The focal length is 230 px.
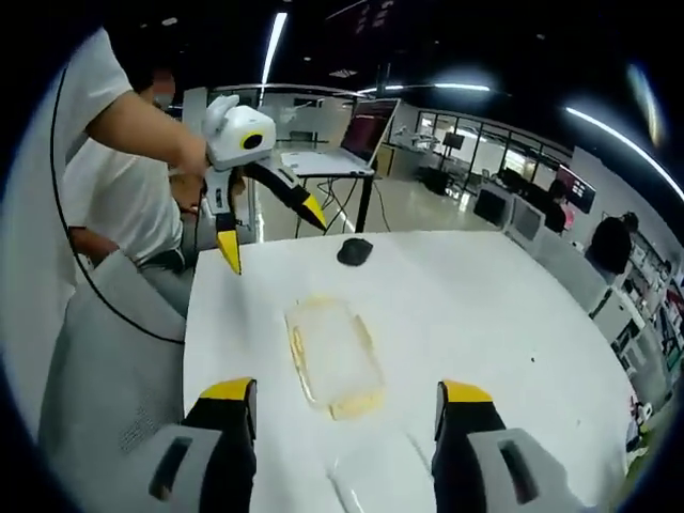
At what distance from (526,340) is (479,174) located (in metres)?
4.778

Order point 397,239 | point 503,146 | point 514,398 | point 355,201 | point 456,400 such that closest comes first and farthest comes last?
point 456,400
point 514,398
point 397,239
point 355,201
point 503,146

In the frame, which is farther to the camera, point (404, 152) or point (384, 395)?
point (404, 152)

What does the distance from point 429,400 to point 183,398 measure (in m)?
0.342

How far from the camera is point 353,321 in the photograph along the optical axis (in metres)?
0.364

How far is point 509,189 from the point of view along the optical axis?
3.182 m

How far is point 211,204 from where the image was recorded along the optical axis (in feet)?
0.727

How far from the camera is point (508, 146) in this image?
10.639 feet

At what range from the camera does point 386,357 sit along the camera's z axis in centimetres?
31.4

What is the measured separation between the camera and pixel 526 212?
4.527 ft

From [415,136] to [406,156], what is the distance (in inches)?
28.90

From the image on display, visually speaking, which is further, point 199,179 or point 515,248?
point 515,248

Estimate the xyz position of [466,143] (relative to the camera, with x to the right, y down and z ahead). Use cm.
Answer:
(276.1, -285.8, 388.9)

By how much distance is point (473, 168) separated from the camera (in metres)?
3.963

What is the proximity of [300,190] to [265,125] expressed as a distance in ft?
0.326

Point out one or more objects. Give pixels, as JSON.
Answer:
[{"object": "clear lid", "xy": [379, 476]}]

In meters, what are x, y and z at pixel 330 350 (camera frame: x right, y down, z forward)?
(-0.018, 0.114, 0.313)

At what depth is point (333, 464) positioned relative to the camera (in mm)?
183
